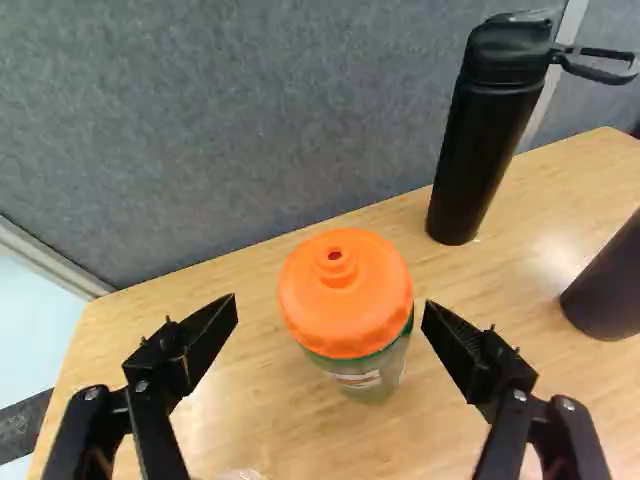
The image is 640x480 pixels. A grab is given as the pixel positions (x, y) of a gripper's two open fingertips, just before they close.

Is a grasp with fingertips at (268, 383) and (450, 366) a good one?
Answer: No

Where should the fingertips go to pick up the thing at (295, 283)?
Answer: [[263, 316], [429, 274]]

